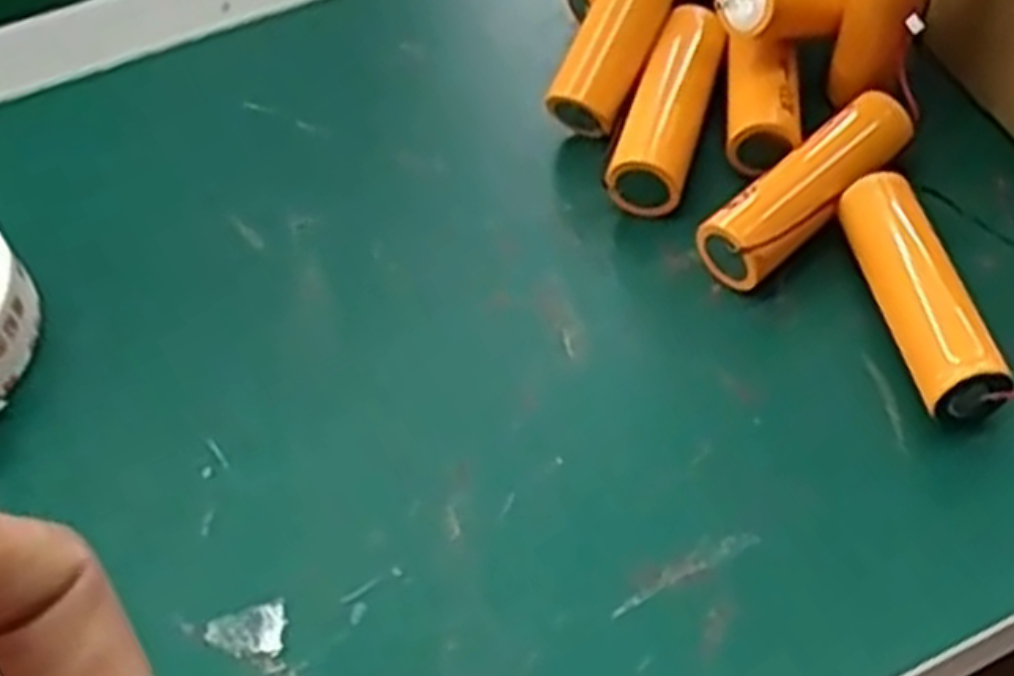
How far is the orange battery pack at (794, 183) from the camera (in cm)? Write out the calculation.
Edges: (709, 272), (899, 102)
Actual size ≈ 7.1 cm
Apparent size = √((899 − 709)² + (272 − 102)²) = 255 px
Focal length ≈ 1250 px
Distance from the camera = focal length × actual size ÷ apparent size = 1250 × 7.1 ÷ 255 = 34.8 cm
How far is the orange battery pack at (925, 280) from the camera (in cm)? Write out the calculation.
Edges: (863, 177), (977, 407)
Actual size ≈ 6.7 cm
Apparent size = √((977 − 863)² + (407 − 177)²) = 257 px
Distance from the camera = focal length × actual size ÷ apparent size = 1250 × 6.7 ÷ 257 = 32.6 cm
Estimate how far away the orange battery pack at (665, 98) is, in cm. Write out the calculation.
Edges: (698, 6), (633, 215)
Actual size ≈ 6.6 cm
Apparent size = √((698 − 633)² + (215 − 6)²) = 219 px
Distance from the camera = focal length × actual size ÷ apparent size = 1250 × 6.6 ÷ 219 = 37.7 cm
